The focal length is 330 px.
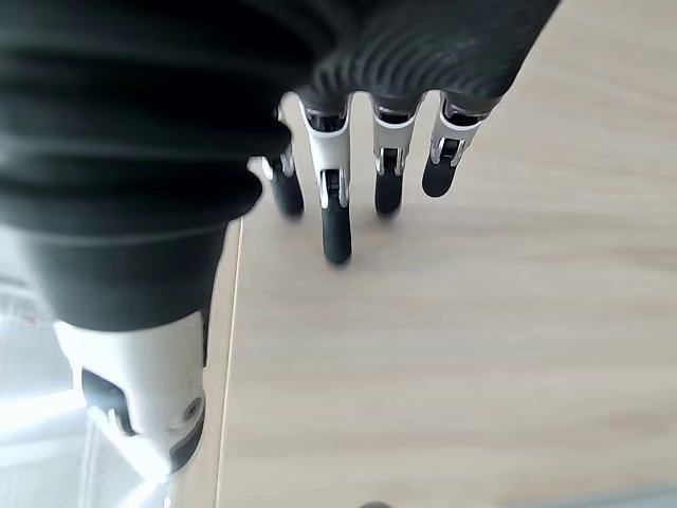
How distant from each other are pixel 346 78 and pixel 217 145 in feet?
0.109

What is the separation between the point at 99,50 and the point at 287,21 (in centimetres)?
2.4

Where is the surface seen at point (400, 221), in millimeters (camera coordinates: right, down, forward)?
(49, -31, 210)

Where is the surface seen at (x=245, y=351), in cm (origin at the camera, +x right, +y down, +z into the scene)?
(-3.9, 4.2, 17.4)

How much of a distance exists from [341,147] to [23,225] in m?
0.113

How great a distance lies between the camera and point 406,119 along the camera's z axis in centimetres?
13.8

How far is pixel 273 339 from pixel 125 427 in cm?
10.6

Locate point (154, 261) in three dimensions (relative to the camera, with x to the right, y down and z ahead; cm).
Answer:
(-2.7, -0.1, 5.5)

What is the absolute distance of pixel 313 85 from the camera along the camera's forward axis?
0.069m

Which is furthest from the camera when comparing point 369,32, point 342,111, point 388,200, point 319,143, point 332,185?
point 388,200

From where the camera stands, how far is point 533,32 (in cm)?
6.5

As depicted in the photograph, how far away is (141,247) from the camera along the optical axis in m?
0.052

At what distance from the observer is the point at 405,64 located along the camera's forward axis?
63 mm

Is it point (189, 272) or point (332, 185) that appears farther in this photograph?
point (332, 185)

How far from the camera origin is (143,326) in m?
0.062

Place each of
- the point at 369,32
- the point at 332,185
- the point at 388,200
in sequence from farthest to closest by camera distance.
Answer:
the point at 388,200
the point at 332,185
the point at 369,32

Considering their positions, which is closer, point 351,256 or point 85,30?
point 85,30

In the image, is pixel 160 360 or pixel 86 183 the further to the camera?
pixel 160 360

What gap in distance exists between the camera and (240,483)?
0.163 metres

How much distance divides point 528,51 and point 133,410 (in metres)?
0.116

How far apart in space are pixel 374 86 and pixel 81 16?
2.07 inches

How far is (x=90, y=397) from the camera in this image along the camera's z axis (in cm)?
6.7

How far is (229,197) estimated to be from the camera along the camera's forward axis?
0.187 feet
